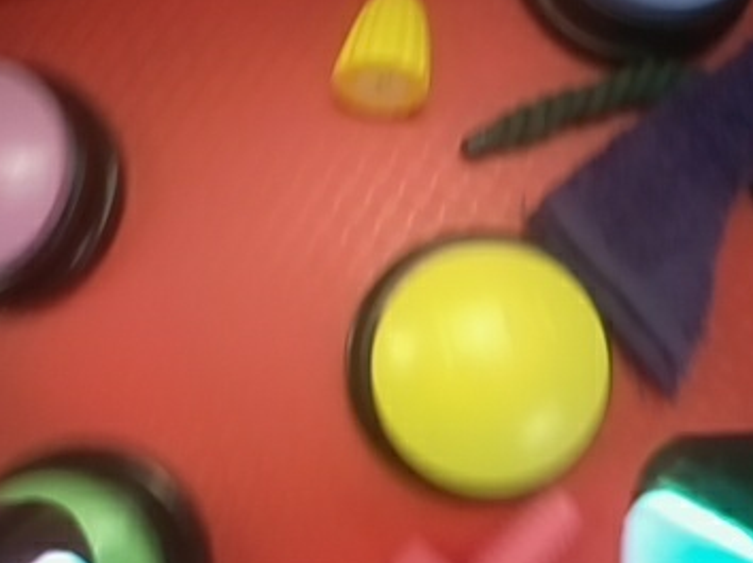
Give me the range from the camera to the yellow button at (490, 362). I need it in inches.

The yellow button at (490, 362) sits about 8.2 in away.

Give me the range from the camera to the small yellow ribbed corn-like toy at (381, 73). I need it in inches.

The small yellow ribbed corn-like toy at (381, 73) sits about 9.1 in away.

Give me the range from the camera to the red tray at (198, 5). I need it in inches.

The red tray at (198, 5) sits about 10.2 in away.

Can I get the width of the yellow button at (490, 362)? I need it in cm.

My estimate is 7.4 cm.

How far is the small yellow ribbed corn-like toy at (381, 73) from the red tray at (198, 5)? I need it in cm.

Approximately 8.1 cm.

